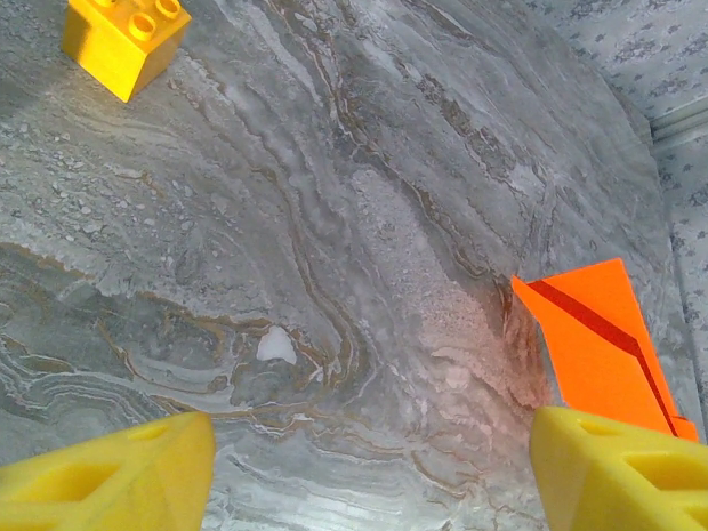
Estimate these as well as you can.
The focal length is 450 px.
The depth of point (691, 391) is 21 in.
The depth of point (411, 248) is 12 in.
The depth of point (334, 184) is 11 in.
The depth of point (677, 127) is 28 in.
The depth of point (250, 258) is 9 in.
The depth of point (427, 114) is 13 in.
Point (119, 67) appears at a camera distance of 7 in.
